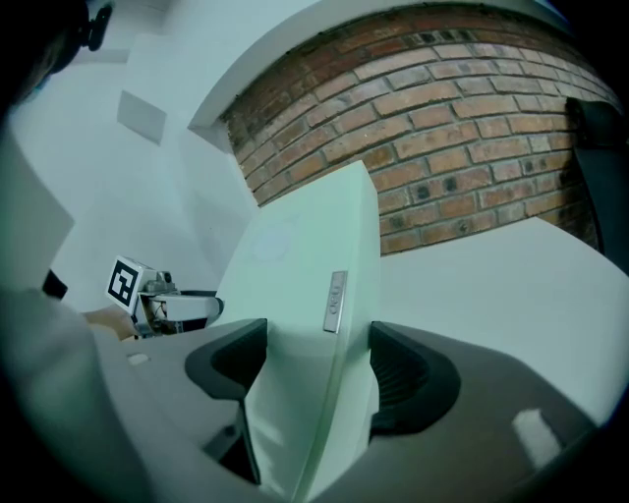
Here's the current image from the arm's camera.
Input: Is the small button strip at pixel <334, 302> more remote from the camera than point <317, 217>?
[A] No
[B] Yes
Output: [A]
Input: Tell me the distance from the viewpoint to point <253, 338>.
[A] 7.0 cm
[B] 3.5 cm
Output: [A]
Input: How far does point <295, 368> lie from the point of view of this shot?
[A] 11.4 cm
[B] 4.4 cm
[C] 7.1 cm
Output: [C]
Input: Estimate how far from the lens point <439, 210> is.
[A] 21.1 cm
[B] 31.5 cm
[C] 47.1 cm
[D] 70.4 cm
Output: [B]
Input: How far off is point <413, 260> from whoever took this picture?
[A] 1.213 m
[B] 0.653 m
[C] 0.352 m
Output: [C]
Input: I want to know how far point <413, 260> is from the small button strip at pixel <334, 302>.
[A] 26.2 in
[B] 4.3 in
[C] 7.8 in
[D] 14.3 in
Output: [D]
